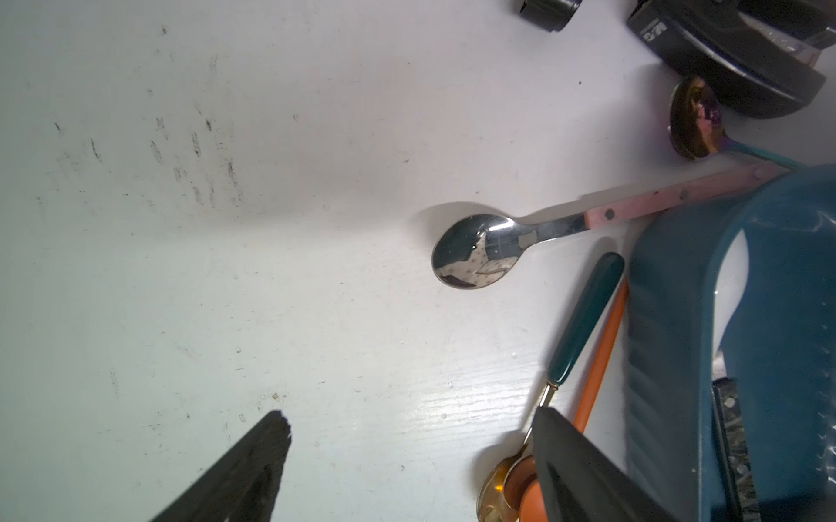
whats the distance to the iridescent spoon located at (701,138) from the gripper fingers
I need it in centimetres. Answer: ~21 centimetres
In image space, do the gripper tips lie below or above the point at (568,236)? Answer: below
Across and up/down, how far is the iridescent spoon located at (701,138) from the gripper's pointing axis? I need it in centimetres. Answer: right by 17 centimetres and up by 7 centimetres
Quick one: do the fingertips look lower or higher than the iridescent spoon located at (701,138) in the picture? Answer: lower
